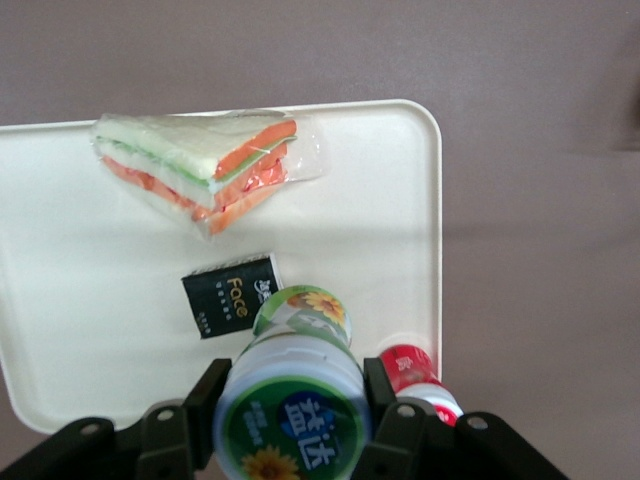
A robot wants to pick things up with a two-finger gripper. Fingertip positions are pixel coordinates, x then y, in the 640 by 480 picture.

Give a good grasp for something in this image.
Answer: [[195, 244], [205, 119]]

